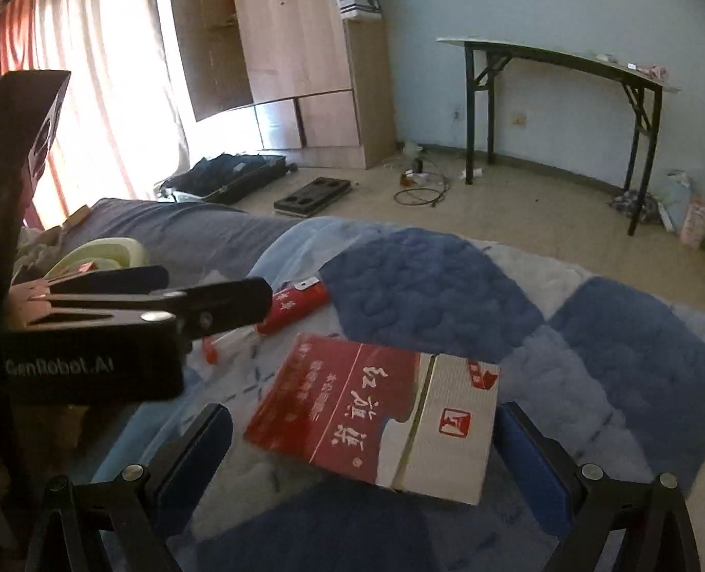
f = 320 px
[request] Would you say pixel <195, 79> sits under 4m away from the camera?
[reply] yes
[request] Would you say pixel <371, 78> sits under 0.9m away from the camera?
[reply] no
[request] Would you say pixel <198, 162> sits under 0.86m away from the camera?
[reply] no
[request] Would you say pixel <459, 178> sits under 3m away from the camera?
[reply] yes
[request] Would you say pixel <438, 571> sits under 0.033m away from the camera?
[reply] no
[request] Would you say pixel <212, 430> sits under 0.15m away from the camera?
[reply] yes
